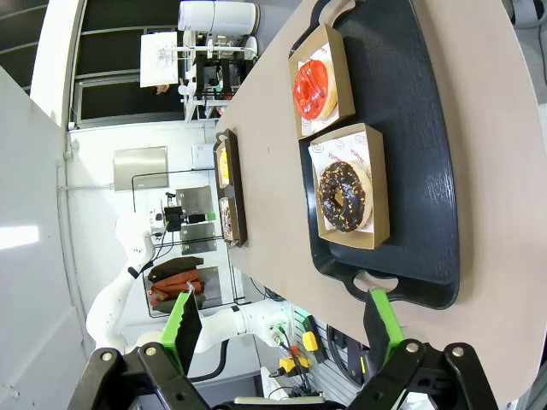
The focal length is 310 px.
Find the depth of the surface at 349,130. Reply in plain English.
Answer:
The surface at 349,130 sits about 0.37 m away.
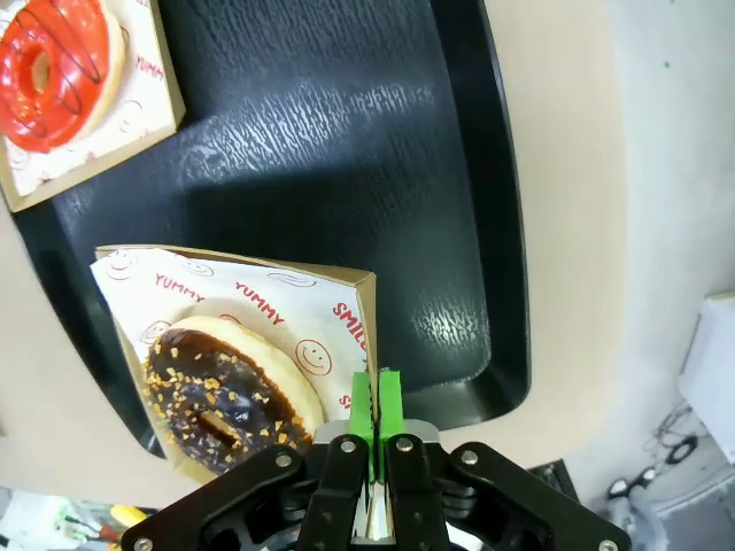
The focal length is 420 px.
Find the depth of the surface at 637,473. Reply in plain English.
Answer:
The surface at 637,473 sits about 1.78 m away.
